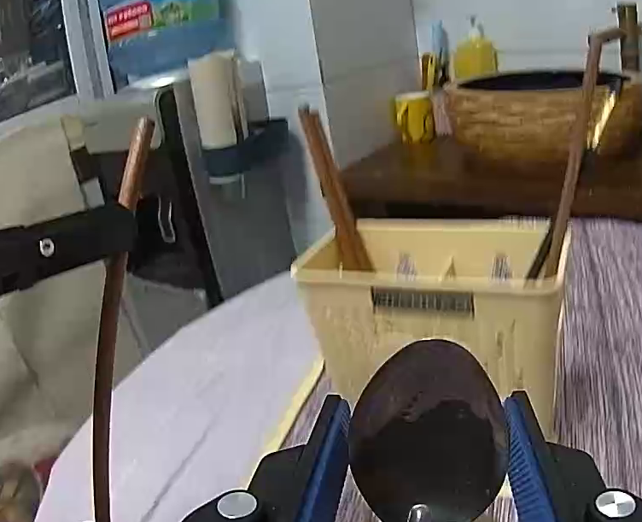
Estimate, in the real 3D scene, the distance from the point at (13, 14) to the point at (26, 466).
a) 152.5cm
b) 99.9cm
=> b) 99.9cm
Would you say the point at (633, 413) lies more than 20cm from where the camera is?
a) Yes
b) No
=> a) Yes
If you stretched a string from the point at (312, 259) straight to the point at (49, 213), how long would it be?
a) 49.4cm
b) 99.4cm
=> b) 99.4cm
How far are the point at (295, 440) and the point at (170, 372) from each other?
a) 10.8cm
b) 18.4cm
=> b) 18.4cm
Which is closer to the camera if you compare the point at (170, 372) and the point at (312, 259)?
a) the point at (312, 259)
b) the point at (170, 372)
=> a) the point at (312, 259)
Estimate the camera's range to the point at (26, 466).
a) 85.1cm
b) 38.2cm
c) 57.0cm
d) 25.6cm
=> c) 57.0cm
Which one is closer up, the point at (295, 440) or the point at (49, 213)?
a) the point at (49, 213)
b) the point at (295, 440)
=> b) the point at (295, 440)
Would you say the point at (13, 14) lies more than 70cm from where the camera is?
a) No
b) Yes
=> b) Yes
